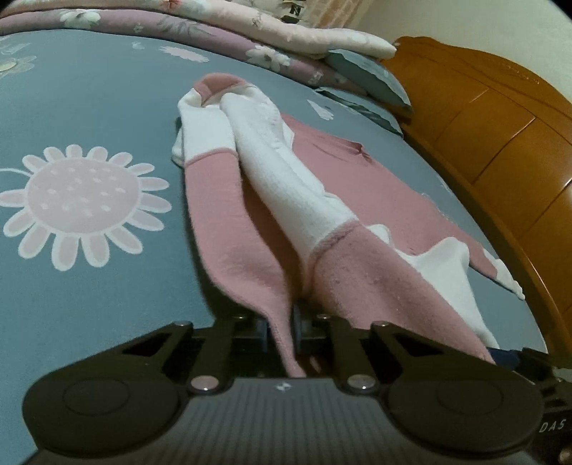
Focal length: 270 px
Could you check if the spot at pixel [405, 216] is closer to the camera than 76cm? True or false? True
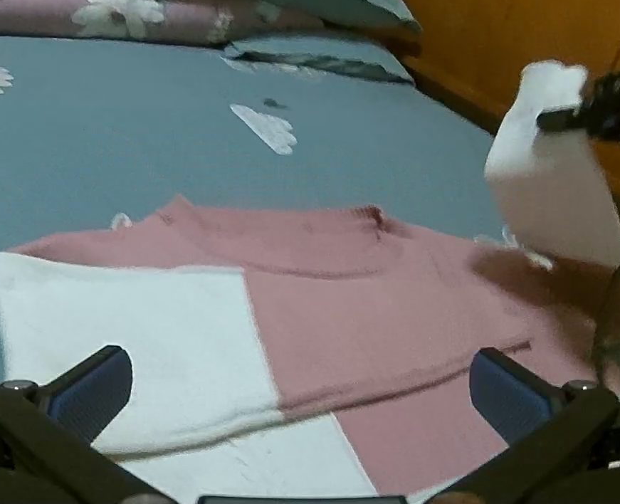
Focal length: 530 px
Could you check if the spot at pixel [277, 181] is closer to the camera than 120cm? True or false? True
